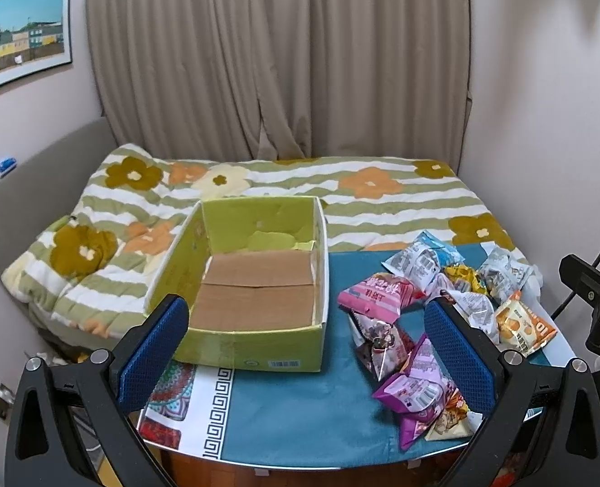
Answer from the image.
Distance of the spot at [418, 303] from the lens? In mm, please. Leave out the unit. 432
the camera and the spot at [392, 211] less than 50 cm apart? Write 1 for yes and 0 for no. 0
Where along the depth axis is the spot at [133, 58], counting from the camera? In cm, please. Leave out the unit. 107.7
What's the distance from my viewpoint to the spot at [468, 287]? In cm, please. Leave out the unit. 39.8
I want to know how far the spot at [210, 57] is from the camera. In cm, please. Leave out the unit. 113.8
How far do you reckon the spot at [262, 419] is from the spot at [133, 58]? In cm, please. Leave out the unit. 169.3
